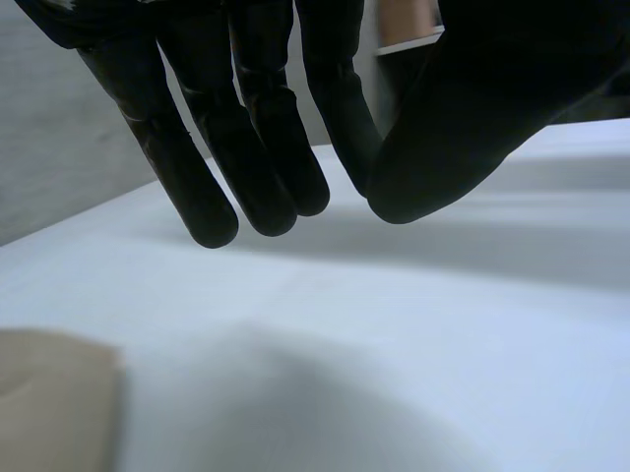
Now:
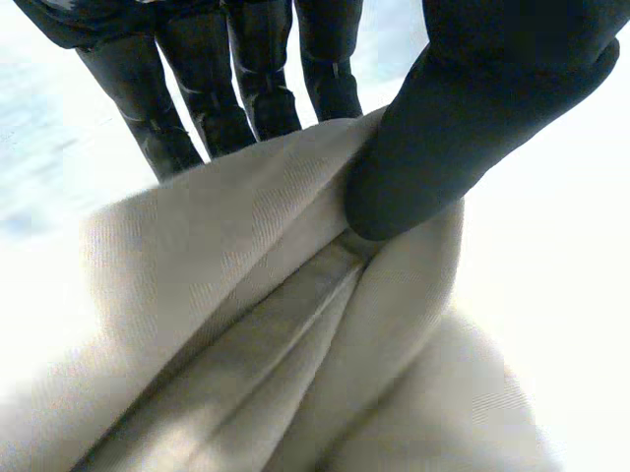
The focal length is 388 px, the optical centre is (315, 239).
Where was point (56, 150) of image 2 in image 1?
out of view
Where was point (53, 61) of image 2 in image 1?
out of view
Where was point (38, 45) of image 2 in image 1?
out of view
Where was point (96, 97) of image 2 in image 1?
out of view
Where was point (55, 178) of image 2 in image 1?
out of view
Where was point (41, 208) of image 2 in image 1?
out of view
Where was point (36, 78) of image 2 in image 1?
out of view
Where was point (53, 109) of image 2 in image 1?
out of view
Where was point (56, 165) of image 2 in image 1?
out of view
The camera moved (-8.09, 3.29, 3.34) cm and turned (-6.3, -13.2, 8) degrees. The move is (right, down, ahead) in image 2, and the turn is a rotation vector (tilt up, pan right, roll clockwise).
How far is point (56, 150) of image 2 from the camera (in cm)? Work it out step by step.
Same point in image 1: out of view, so can't triangulate
Depth by eye ≈ 53.8 cm
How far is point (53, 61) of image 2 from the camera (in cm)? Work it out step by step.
Same point in image 1: out of view, so can't triangulate
Depth by eye ≈ 53.4 cm
